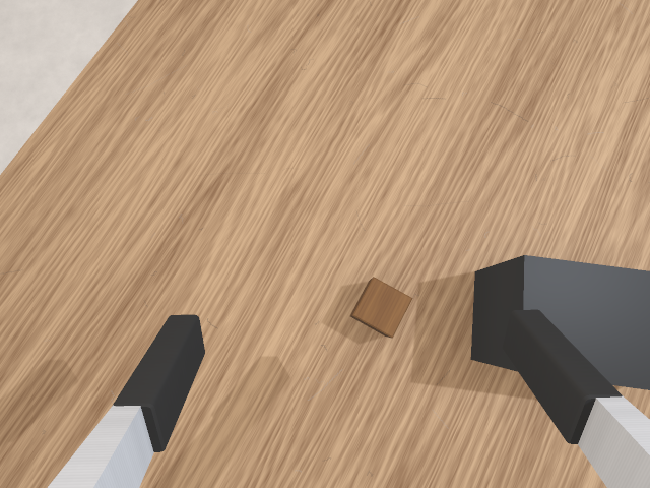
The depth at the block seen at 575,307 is 0.165 m.
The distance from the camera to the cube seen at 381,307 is 0.197 m.
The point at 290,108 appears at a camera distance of 0.248 m.
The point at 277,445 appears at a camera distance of 0.204 m.
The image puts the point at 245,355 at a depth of 0.215 m.
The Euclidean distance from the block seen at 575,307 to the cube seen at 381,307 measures 0.089 m.
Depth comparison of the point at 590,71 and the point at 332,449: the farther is the point at 590,71.
